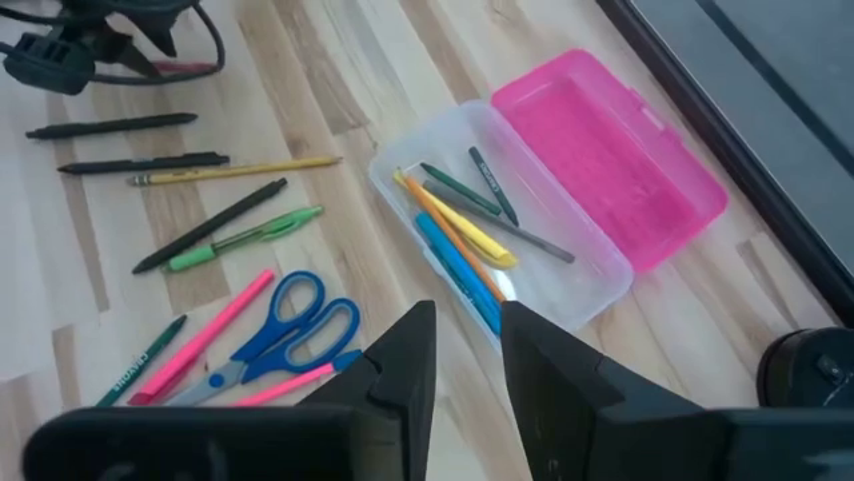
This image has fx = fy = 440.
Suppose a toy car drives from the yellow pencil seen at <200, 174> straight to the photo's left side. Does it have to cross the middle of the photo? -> No
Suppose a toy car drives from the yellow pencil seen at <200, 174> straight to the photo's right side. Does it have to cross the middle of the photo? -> Yes
